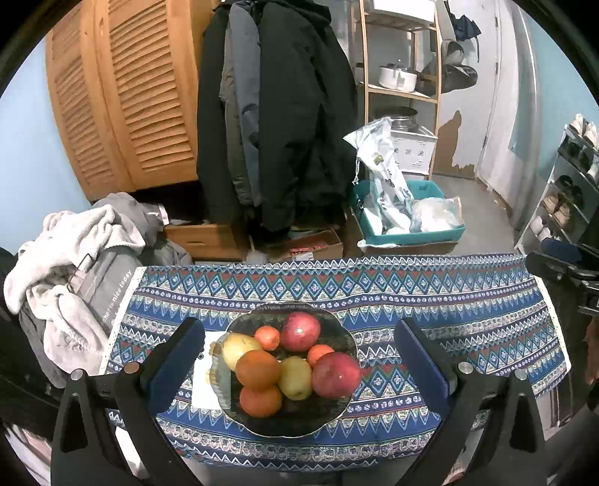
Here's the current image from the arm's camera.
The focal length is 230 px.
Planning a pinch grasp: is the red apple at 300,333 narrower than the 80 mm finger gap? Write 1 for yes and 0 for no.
1
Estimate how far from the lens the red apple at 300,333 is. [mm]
348 mm
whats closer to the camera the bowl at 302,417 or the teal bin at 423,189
the bowl
